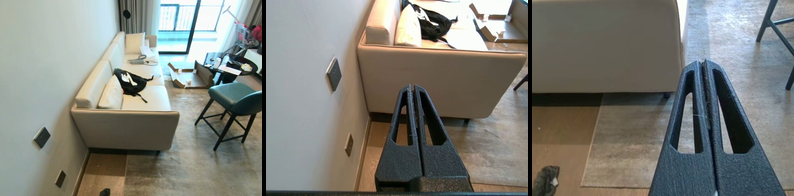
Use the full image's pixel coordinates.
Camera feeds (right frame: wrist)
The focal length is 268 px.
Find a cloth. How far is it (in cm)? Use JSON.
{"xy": [544, 186], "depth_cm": 112.2}
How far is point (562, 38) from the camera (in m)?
0.973
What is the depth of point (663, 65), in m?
1.075
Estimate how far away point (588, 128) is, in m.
1.299
